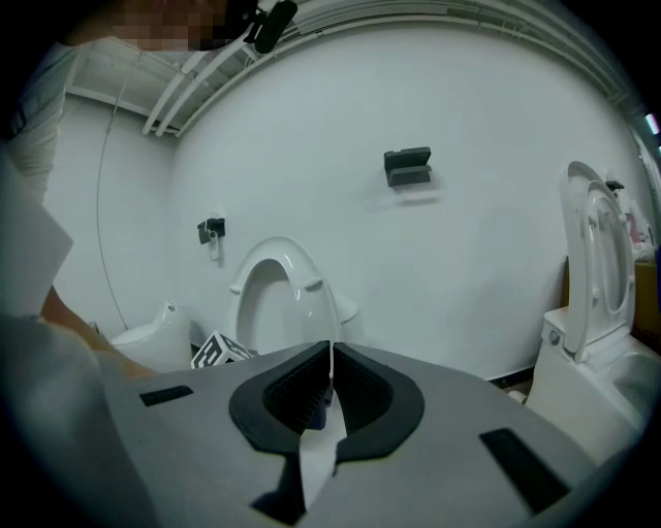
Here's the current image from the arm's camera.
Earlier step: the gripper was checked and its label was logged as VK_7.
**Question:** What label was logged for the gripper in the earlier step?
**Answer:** VK_7

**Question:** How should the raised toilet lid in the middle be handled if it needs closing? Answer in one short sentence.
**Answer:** Hold it by the edge and lower it slowly so that it doesn't slam.

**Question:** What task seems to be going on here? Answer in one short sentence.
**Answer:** Someone seems to be using a hand-held gripper in a bathroom-like setup, perhaps to clean or handle a fixture.

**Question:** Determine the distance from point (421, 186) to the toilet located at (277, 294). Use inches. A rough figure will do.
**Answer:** approximately 25 inches

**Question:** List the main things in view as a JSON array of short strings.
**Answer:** ["toilets with raised lids", "dark wall-mounted holders", "white wall", "black and white patterned marker", "ceiling pipes", "gripper"]

